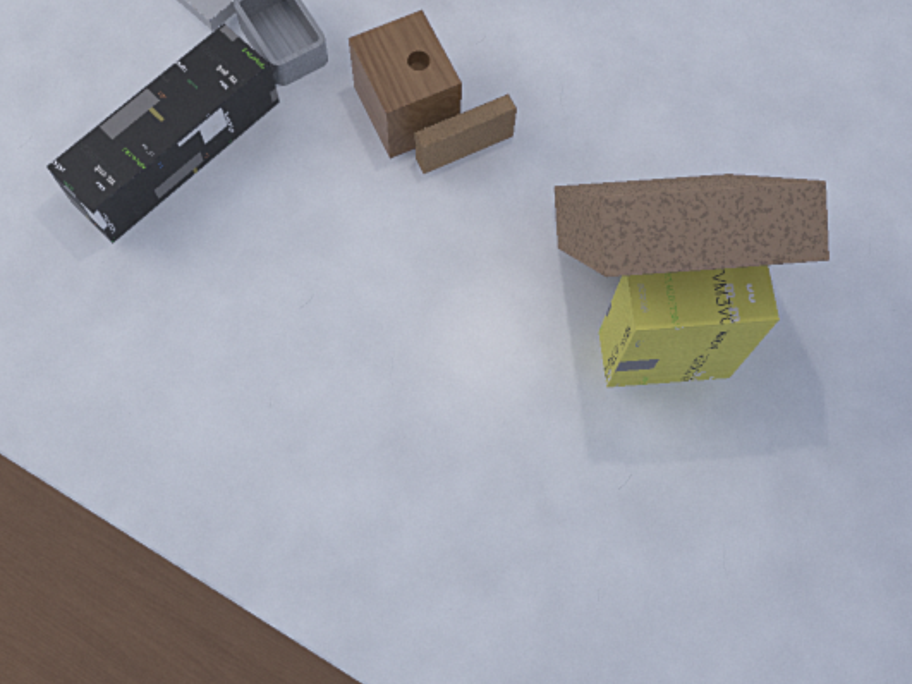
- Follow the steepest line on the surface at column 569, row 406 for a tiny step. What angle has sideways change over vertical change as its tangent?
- 90 degrees
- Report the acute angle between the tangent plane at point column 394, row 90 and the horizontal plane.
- 0 degrees
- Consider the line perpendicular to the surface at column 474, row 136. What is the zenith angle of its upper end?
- 89 degrees
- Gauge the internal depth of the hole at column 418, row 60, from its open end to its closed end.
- 1.6 cm
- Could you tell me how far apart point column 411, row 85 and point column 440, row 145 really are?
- 5.1 cm
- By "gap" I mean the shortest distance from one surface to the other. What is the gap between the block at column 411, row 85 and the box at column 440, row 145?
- 0.9 cm
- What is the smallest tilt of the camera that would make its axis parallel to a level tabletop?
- 72 degrees
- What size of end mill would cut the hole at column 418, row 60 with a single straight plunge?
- 1.7 cm
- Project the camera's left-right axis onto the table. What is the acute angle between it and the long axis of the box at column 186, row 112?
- 46 degrees
